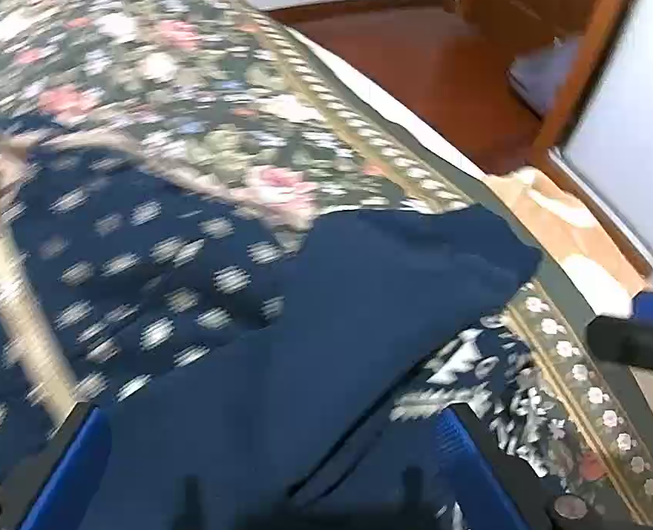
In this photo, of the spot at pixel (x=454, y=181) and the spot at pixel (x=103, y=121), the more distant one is the spot at pixel (x=454, y=181).
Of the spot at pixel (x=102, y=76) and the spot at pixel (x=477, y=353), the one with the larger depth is the spot at pixel (x=102, y=76).
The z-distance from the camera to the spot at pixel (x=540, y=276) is 12.3 in.
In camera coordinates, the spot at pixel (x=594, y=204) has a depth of 43.7 in.
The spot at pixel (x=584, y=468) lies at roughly 9.2 in from the camera.
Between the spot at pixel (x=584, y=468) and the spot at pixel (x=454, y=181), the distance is 9.3 in.
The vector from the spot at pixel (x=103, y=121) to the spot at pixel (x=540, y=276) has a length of 13.2 in.
